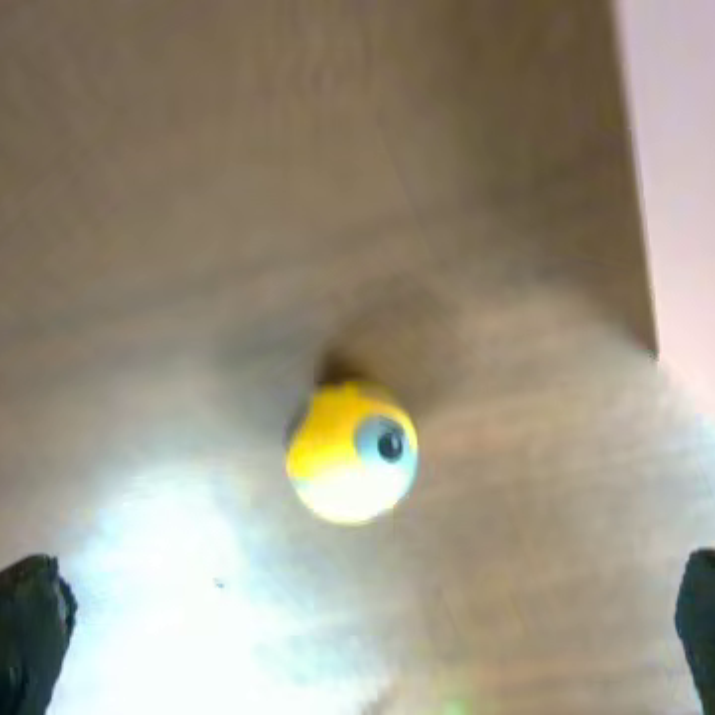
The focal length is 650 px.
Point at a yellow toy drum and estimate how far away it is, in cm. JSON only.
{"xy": [352, 437], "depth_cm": 26.1}
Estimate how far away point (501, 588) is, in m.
0.353
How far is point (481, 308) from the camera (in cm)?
28.7
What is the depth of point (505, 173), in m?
0.263
